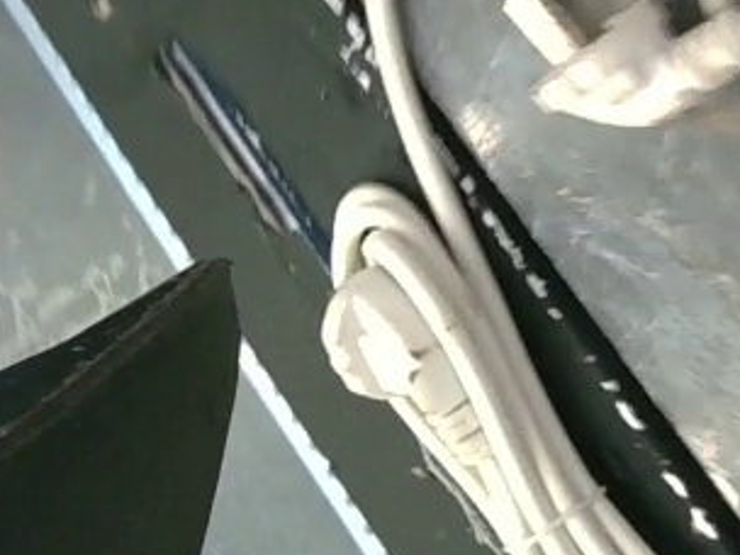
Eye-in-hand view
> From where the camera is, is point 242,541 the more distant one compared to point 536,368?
Yes
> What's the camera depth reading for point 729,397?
0.251 m or so.
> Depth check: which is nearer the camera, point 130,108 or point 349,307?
Point 349,307.
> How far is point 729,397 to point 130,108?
My estimate is 0.218 m.
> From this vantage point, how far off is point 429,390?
0.270 m.
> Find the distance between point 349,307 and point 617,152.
About 0.080 m apart.
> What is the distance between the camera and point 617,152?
Depth: 0.248 m.
